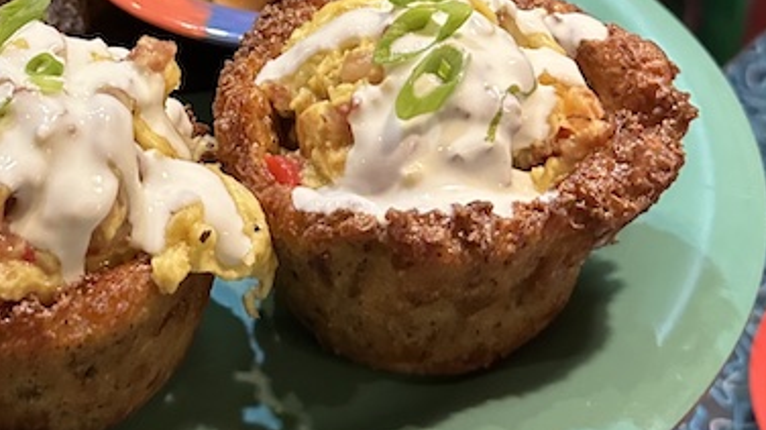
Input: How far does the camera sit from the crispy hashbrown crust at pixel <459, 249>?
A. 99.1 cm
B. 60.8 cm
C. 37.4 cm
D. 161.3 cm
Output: C.
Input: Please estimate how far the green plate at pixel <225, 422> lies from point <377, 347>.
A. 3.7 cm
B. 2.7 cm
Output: A.
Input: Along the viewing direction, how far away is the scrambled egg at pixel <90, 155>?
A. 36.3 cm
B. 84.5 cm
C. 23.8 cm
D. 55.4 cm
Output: A.
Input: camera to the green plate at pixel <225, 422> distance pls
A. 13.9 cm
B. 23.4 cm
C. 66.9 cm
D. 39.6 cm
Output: D.
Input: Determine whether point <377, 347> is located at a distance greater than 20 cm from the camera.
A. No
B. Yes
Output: B.
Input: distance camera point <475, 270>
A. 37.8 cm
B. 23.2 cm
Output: A.
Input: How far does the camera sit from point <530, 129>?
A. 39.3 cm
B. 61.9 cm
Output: A.
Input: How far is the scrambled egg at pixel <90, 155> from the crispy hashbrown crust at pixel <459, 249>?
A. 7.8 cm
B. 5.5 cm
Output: A.
